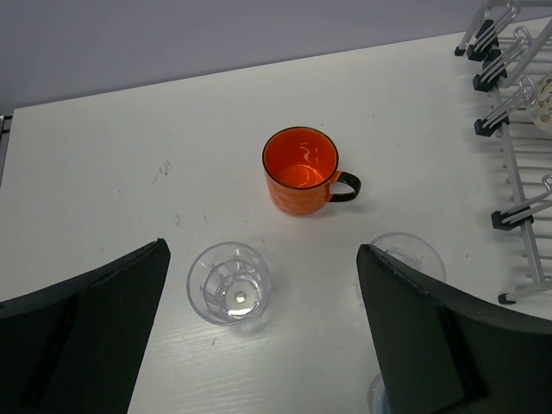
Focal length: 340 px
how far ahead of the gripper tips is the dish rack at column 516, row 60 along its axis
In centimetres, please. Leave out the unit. 32.6
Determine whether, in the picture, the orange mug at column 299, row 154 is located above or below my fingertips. above
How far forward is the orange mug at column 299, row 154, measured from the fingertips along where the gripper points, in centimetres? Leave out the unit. 26.1
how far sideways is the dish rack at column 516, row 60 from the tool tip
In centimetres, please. 30.0 to the right
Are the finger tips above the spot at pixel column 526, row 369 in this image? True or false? true
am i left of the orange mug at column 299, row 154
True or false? true
